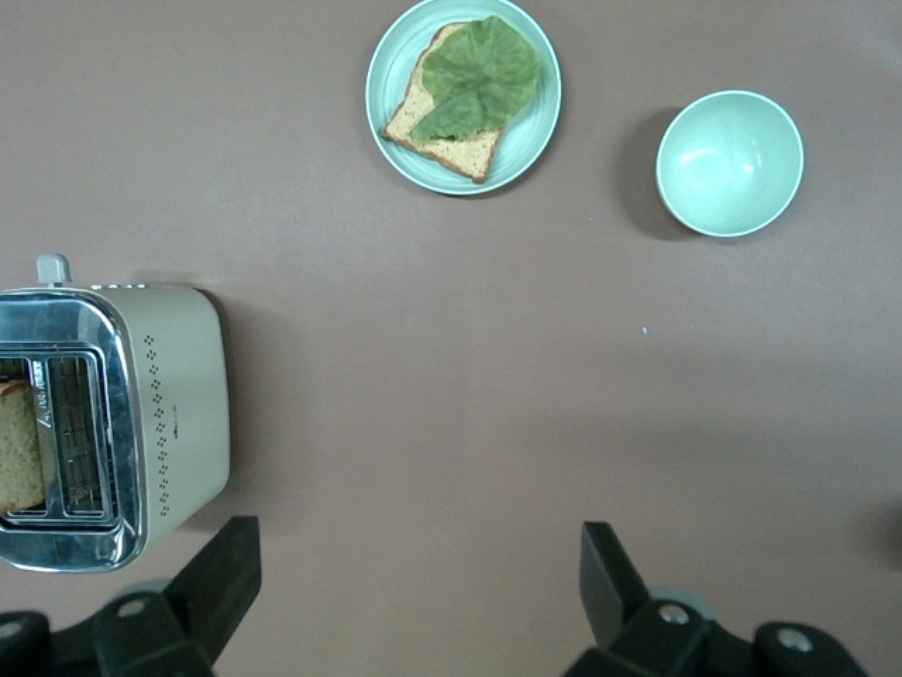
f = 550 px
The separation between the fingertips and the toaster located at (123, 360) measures 394 mm.
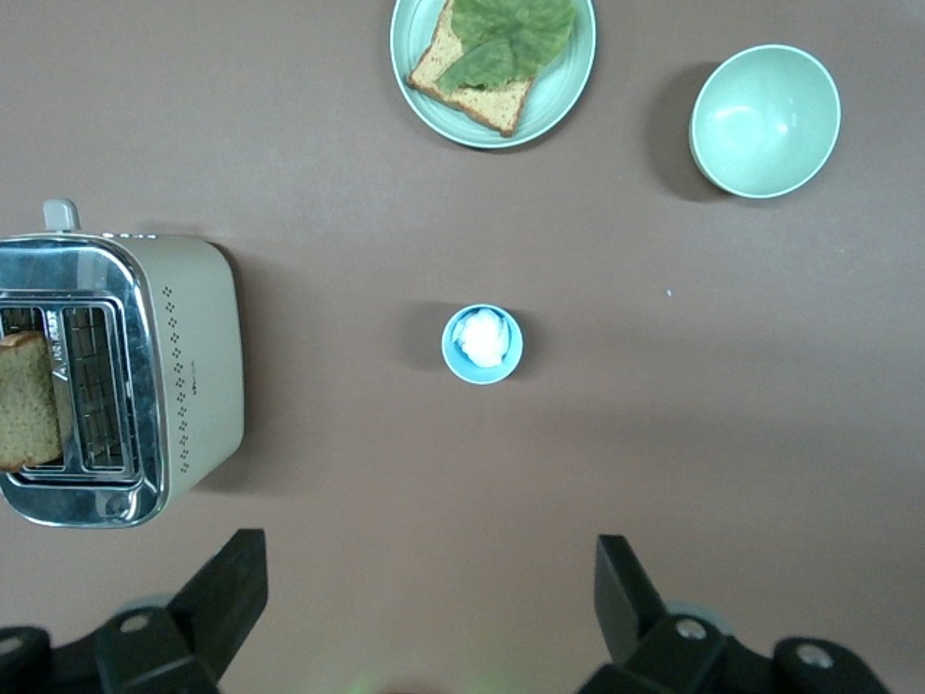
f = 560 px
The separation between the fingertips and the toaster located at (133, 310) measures 392 mm.
